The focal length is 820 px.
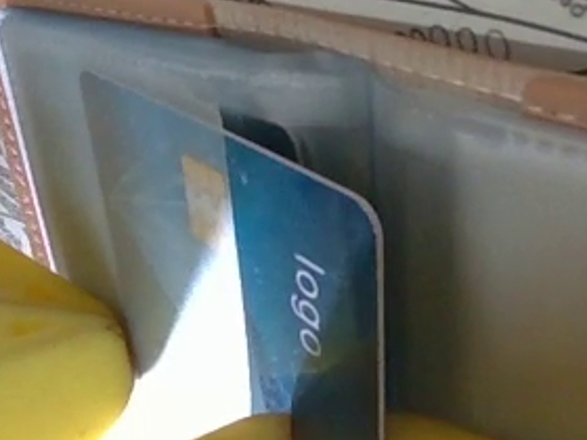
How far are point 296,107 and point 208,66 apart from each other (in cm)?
1.4

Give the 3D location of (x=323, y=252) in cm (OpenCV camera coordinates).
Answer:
(0.3, 0.3, 8.2)

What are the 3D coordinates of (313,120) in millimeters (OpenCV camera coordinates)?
(2, -10, 84)

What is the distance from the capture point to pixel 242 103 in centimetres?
8.9

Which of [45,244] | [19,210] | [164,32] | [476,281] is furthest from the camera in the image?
[19,210]

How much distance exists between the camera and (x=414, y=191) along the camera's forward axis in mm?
81

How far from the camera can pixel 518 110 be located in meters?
0.07

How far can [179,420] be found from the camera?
0.13m

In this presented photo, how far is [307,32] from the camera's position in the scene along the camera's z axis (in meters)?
0.09

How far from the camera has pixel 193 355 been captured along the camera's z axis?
0.12 m

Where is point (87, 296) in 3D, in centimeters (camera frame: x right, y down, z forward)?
(-3.3, 1.2, 13.3)

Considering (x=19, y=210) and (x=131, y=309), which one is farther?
(x=19, y=210)

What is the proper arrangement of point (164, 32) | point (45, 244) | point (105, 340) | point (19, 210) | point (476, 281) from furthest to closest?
point (19, 210) → point (45, 244) → point (105, 340) → point (164, 32) → point (476, 281)

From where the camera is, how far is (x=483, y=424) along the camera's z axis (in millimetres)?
88

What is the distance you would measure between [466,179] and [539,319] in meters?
0.01

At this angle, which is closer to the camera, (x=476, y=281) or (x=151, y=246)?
(x=476, y=281)

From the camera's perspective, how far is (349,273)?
0.08 metres

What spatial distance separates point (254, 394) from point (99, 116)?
4.3cm

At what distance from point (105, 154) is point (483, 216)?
5.9 centimetres

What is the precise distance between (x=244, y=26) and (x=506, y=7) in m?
0.03

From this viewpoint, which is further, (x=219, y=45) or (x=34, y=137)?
(x=34, y=137)

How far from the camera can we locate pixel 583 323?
0.07m
